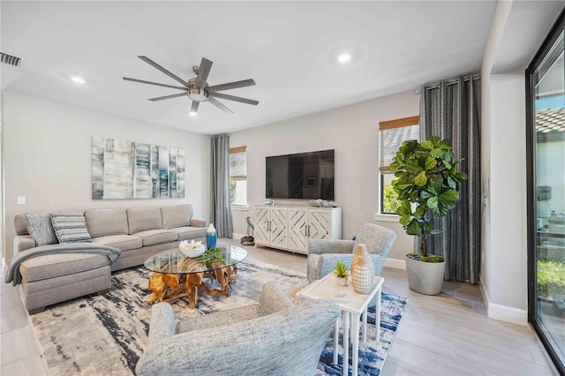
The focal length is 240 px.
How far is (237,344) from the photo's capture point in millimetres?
662

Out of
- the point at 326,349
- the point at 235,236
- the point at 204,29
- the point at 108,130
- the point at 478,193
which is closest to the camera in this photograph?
the point at 326,349

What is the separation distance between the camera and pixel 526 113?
84.3 inches

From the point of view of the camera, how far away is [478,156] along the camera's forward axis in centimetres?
292

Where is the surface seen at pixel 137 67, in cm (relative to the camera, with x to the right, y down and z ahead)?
(-169, -140, 279)

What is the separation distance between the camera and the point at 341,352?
1806 millimetres

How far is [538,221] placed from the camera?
201 cm

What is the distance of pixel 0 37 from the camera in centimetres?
226

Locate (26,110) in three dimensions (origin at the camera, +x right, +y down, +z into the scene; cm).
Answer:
(-381, -115, 357)

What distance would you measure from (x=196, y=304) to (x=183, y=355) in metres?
2.13

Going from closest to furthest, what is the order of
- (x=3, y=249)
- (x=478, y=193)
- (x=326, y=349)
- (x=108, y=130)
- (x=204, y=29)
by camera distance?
1. (x=326, y=349)
2. (x=204, y=29)
3. (x=478, y=193)
4. (x=3, y=249)
5. (x=108, y=130)

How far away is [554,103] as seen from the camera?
1.74 metres

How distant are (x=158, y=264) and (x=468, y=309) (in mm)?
3247

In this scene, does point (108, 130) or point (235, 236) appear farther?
point (235, 236)

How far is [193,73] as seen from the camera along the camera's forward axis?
2.96 meters

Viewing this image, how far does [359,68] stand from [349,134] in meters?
1.40

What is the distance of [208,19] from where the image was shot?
207 centimetres

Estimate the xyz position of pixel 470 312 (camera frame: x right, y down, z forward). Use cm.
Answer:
(186, 123, 238)

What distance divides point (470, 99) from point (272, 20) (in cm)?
261

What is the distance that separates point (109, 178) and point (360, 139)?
453 centimetres

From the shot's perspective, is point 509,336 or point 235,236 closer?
point 509,336

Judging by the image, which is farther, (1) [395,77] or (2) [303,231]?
(2) [303,231]

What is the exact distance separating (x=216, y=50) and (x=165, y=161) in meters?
3.38
